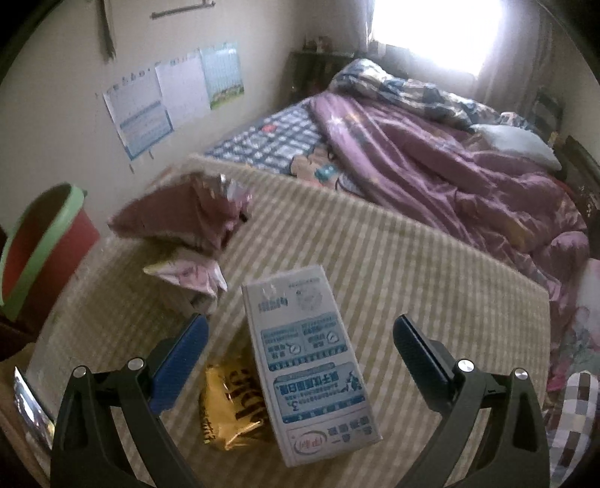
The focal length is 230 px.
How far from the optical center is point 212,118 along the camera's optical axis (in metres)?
1.559

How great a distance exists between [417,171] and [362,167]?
21.3 centimetres

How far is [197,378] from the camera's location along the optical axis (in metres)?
0.129

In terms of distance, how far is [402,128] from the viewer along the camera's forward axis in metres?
0.847

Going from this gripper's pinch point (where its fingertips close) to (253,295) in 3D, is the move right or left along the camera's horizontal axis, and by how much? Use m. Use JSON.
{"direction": "left", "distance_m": 0.028}

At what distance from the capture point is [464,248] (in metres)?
0.184

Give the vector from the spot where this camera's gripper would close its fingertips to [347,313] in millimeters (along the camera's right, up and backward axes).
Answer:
(31, -6, -27)

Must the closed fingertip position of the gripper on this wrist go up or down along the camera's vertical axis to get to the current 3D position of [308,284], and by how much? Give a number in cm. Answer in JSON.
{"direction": "up", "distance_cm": 1.9}

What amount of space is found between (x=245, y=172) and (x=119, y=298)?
0.190 m

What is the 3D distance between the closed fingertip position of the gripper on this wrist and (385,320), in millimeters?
64

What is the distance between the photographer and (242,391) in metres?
0.104

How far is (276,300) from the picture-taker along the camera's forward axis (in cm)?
12.3

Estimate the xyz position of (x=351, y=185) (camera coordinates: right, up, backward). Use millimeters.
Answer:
(170, 229, -749)

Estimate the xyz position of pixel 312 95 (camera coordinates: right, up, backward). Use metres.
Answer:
(0.127, 1.827, -2.223)

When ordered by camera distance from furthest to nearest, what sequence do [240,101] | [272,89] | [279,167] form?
[272,89], [240,101], [279,167]

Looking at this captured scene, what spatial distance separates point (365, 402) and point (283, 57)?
2.709 meters

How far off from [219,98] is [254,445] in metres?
2.080

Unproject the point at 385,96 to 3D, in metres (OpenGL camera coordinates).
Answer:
(0.494, 0.919, -1.060)

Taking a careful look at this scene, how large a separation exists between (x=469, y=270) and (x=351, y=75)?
1.528m

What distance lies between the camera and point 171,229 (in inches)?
6.41

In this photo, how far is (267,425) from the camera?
0.088m

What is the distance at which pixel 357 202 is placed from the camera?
21.7cm

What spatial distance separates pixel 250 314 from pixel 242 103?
219.5 cm

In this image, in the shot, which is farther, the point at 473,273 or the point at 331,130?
the point at 331,130

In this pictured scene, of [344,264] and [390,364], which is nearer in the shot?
[390,364]

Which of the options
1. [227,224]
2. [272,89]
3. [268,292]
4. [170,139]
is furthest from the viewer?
[272,89]

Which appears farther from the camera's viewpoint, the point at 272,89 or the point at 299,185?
the point at 272,89
